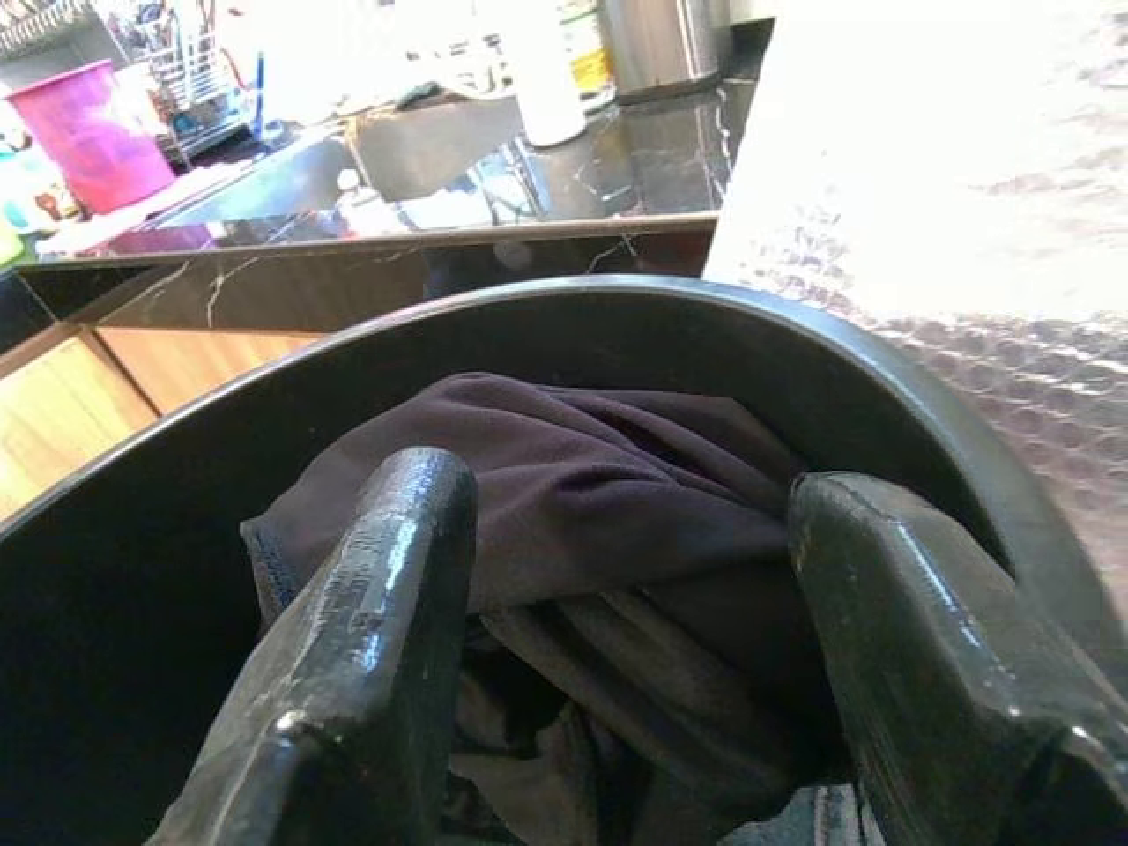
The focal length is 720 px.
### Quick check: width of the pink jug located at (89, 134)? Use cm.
13.7cm.

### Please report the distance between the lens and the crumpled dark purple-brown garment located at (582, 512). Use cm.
15.4cm.

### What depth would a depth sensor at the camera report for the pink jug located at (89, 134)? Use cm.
111.0cm.

